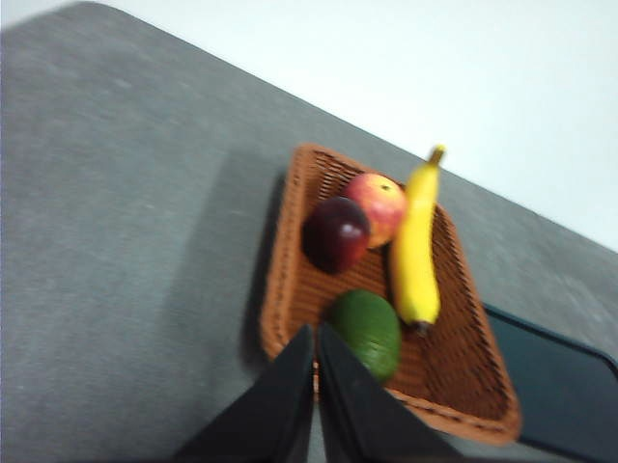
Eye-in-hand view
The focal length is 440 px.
Along the tool's pointing axis, how far past the tip is the brown wicker basket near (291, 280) (mm)? Leave out the unit.
Answer:
167
Is the dark green avocado still farther away than 90 millimeters along the line the tool tip is pointing? Yes or no?
Answer:
yes
Find the left/right offset of the dark green avocado relative to the tips of the gripper. Answer in mm.
Answer:
right by 34
The brown wicker basket — left of the gripper or not? Yes or no?
Answer:
yes
